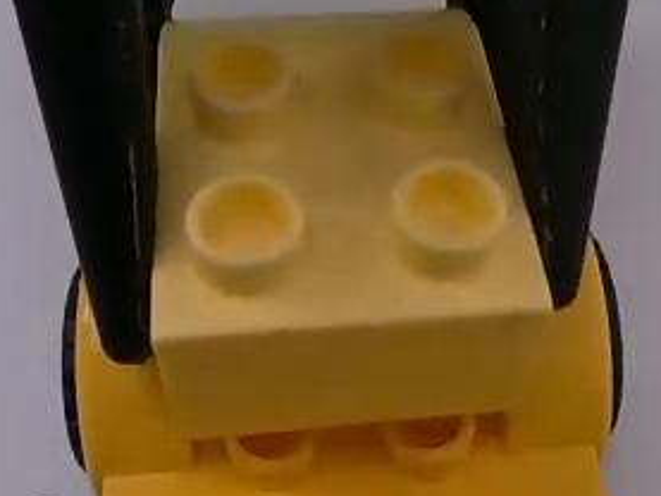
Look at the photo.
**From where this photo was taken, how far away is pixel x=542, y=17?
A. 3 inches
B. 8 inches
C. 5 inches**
A. 3 inches

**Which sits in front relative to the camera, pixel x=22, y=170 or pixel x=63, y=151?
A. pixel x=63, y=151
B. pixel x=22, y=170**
A. pixel x=63, y=151

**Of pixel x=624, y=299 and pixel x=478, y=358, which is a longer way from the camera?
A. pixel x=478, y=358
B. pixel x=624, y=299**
B. pixel x=624, y=299

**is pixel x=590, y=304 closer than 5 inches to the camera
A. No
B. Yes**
B. Yes

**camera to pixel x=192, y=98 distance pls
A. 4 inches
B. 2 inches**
A. 4 inches

